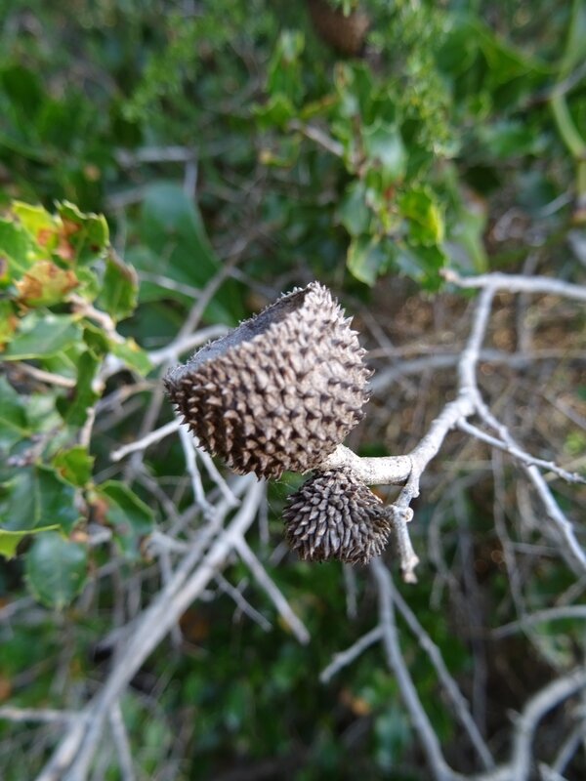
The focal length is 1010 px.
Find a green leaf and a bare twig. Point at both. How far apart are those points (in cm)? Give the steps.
Green leaf: at (184, 248), depth ≈ 18.1 cm
Bare twig: at (146, 440), depth ≈ 12.6 cm
Gap in the image plane ≈ 3.2 cm
Depth gap = 18.1 - 12.6 = 5.5 cm
Distance = sqrt(gap in the image plane^2 + depth gap^2) = sqrt(3.2^2 + 5.5^2) = 6.4 cm
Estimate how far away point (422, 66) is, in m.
0.153
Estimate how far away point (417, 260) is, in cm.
15.0
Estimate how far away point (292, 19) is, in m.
0.202
